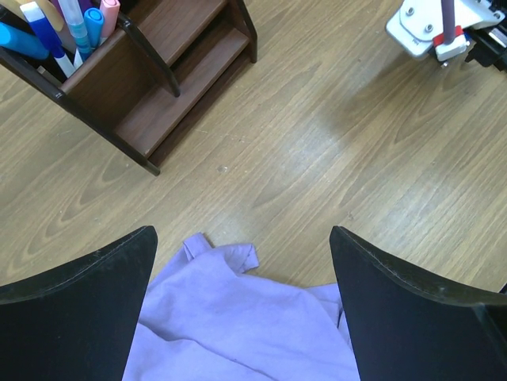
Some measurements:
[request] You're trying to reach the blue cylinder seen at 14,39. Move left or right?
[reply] Left
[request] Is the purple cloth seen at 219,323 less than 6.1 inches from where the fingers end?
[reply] No
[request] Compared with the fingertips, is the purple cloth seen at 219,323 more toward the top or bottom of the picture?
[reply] Bottom
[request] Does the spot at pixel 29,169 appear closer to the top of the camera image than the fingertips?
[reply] Yes
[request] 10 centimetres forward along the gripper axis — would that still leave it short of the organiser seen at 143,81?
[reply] Yes
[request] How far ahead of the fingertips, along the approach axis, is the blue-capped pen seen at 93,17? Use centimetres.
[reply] 15.8 centimetres
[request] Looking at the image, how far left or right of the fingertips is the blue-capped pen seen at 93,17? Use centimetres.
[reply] 11.0 centimetres to the left
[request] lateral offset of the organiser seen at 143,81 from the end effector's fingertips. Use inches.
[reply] 4.1 inches to the left
